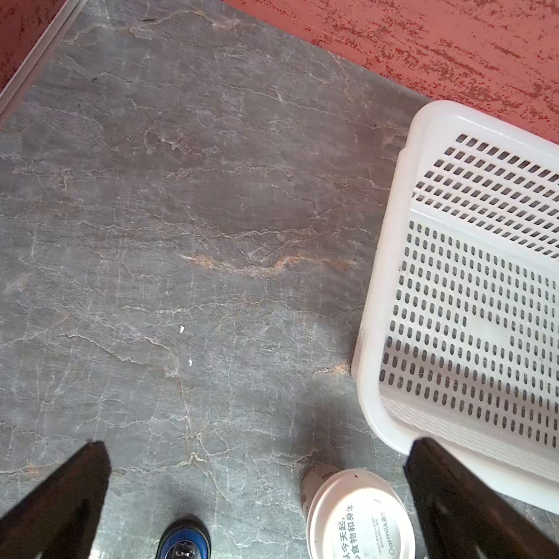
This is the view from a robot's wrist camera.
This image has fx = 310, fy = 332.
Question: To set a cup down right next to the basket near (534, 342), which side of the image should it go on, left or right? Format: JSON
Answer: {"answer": "right"}

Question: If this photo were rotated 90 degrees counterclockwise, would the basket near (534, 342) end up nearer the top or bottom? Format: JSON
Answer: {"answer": "top"}

